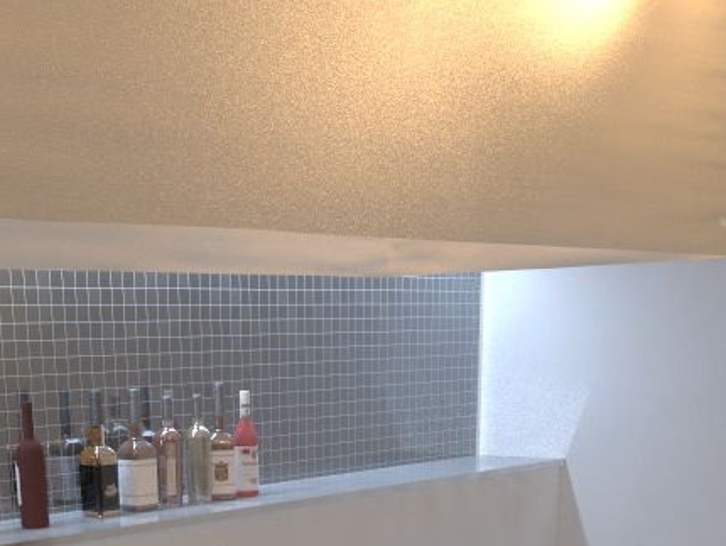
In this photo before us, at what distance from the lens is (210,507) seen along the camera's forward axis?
230cm

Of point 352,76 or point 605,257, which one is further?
point 605,257

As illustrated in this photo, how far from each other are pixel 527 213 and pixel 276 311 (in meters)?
1.54

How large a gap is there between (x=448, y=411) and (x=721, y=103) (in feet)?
5.70

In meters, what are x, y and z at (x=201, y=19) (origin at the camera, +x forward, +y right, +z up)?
(0.91, -0.10, 0.14)

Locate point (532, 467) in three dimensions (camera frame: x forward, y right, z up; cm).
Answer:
(300, 36, -39)

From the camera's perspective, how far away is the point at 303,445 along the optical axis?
275 cm

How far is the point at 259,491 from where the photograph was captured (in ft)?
8.37

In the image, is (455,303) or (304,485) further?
(455,303)

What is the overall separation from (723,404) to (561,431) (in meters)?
0.36

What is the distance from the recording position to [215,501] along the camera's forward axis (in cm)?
240

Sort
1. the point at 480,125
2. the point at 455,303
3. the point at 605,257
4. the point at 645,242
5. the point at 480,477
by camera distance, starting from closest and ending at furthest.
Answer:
the point at 480,125
the point at 645,242
the point at 605,257
the point at 480,477
the point at 455,303

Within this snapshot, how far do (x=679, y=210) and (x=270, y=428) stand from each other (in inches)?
54.8

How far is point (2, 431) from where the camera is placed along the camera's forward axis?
2185mm

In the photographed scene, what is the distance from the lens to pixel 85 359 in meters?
2.33

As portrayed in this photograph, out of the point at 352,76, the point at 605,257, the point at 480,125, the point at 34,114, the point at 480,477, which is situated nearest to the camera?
the point at 34,114

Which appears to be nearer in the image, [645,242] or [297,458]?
[645,242]

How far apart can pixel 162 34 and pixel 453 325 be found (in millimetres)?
2307

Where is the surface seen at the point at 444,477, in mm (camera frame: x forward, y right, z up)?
(2751, 163, -377)

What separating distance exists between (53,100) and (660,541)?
7.76 feet

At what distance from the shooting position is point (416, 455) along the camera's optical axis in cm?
305

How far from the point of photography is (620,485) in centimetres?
302

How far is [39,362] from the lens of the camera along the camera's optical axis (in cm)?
225
